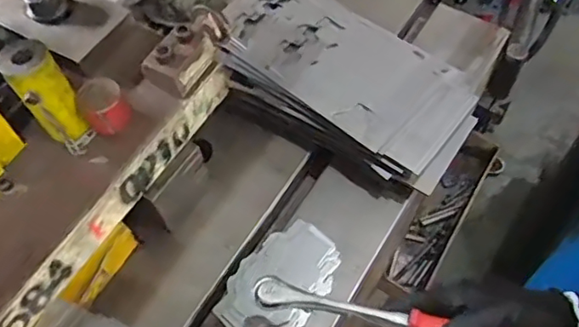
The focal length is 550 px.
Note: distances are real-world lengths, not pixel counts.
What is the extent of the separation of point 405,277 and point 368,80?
1.204 ft

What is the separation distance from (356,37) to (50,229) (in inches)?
15.67

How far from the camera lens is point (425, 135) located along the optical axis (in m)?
0.608

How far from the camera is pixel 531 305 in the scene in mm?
423

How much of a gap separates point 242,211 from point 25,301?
0.240 m

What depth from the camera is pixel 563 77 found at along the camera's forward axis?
1.628m

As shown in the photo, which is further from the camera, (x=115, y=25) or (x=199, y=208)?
(x=199, y=208)

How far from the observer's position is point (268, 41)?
66.9 cm

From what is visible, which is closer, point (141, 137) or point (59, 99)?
point (59, 99)

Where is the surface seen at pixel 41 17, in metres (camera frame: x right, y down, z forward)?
(-0.250, -0.147, 0.576)

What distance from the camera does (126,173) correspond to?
511 millimetres

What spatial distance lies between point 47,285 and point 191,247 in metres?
0.174

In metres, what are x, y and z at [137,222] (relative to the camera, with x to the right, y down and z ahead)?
(-0.170, 0.066, 0.627)

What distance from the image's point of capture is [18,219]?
49.2 centimetres

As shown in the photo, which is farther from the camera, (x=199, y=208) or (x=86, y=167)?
(x=199, y=208)

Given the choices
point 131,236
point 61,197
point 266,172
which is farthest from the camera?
point 266,172

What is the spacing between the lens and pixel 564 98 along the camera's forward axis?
1703mm

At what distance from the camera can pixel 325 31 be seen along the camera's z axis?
2.217ft

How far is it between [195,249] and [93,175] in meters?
0.153

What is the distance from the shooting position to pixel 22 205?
0.496 metres

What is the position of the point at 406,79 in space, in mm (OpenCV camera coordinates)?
(136, -97, 637)

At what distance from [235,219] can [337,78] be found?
197 millimetres

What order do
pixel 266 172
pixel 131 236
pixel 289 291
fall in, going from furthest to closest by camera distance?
pixel 266 172, pixel 131 236, pixel 289 291
